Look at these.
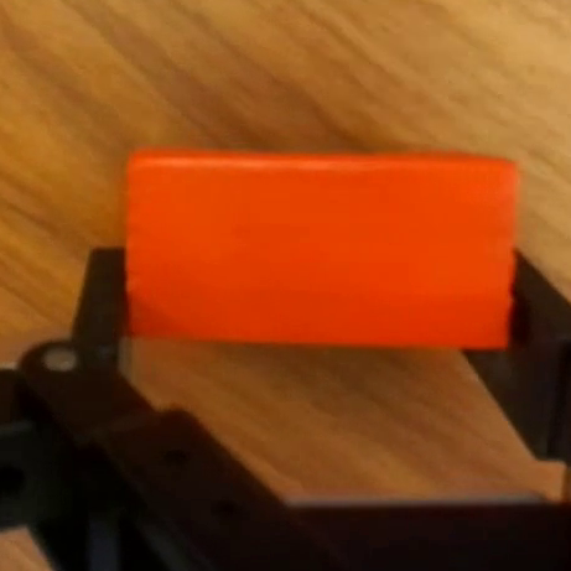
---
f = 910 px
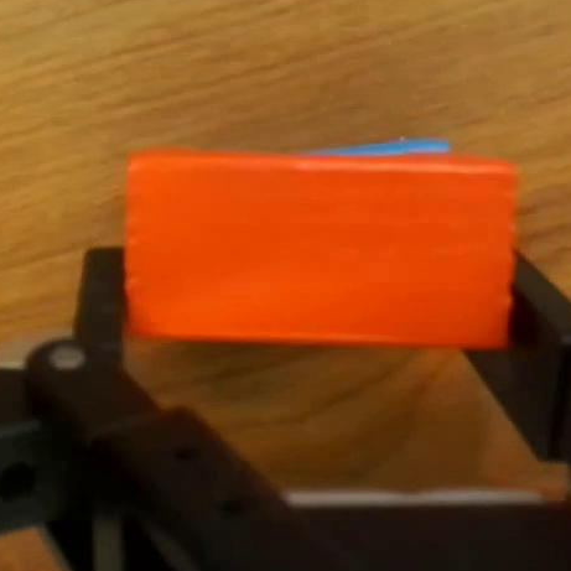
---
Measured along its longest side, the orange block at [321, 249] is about 6 cm.
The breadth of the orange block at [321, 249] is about 3 cm.
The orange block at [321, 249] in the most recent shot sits 15 cm from the camera.
